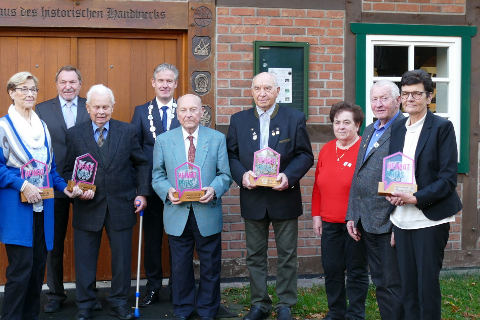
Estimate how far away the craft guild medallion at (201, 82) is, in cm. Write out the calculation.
Edges: (201, 71), (201, 95)
Actual size ≈ 26.8 cm
Size in pixels = 95 - 71 = 24 px
Focal length ≈ 630 px
Depth = focal length * actual size / size in pixels = 630 * 26.8 / 24 = 703.5 cm
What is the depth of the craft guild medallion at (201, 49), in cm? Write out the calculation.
Edges: (201, 36), (201, 60)
Actual size ≈ 26.7 cm
Size in pixels = 60 - 36 = 24 px
Depth = focal length * actual size / size in pixels = 630 * 26.7 / 24 = 700.9 cm
